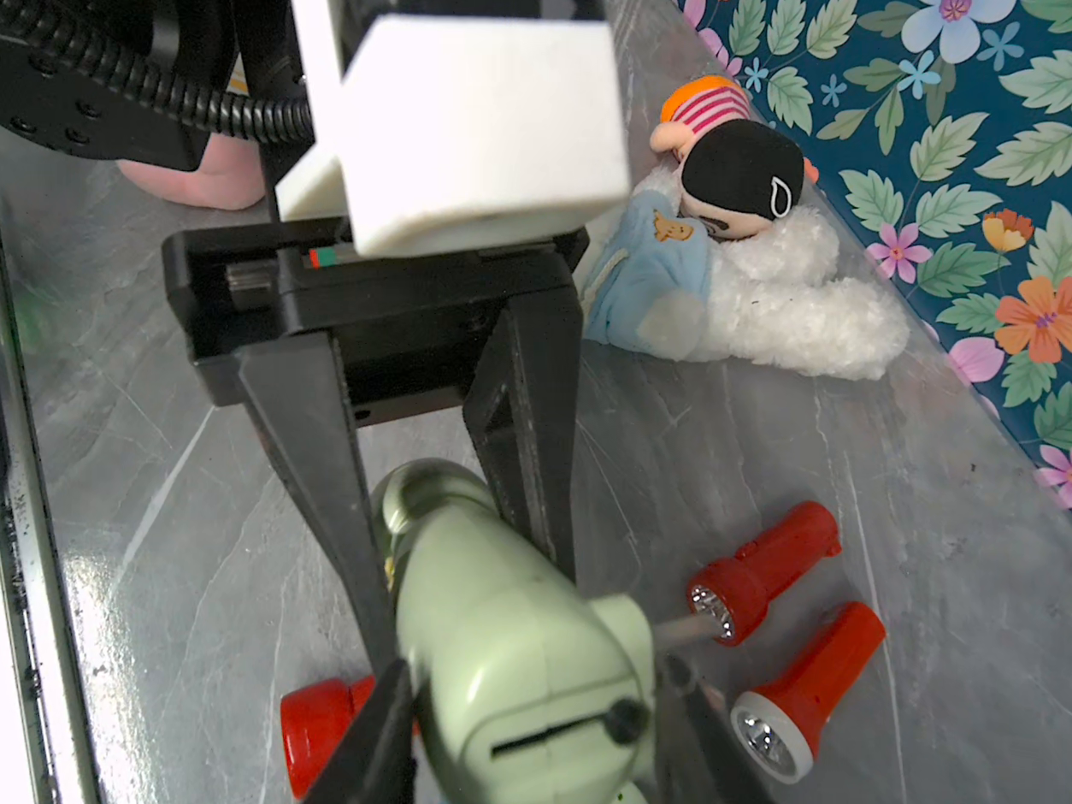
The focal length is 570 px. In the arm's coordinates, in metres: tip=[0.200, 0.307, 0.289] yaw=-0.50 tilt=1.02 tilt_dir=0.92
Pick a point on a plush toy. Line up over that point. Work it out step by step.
Plush toy: pixel (711, 278)
Spot straight below the gripper: (409, 719)
Offset right in the picture: about 0.177 m
Offset up in the picture: about 0.250 m
Picture right, in the arm's axes = (cos(yaw), sin(yaw)) = (cos(-0.50), sin(-0.50)) = (0.878, -0.479)
Picture up, in the arm's axes = (-sin(yaw), cos(yaw)) = (0.479, 0.878)
Move = offset right * picture right + offset up * picture up = 0.177 * (0.878, -0.479) + 0.250 * (0.479, 0.878) = (0.275, 0.135) m
Target = tip + move = (0.200, 0.307) + (0.275, 0.135) = (0.475, 0.442) m
Length of the move = sqrt(0.275^2 + 0.135^2) = 0.306 m
Lined up to begin with (within 0.02 m)? 0.306 >= 0.02, so no
